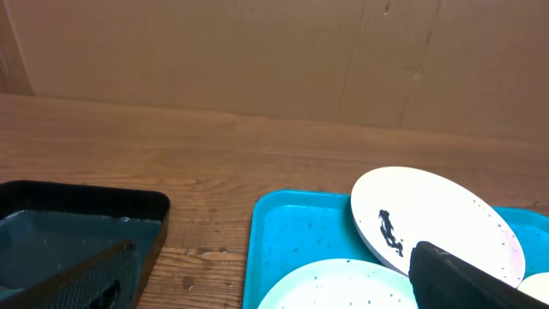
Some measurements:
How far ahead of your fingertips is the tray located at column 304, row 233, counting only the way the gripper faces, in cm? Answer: 18.0 centimetres.
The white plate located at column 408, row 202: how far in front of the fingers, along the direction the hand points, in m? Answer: 0.231 metres.
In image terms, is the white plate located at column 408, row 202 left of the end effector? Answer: No.
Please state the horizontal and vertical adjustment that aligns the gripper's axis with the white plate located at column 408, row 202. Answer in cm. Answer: 17.7 centimetres to the right; 14.6 centimetres down.
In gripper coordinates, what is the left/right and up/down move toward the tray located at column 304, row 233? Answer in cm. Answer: 3.4 centimetres to the right; 15.1 centimetres down.
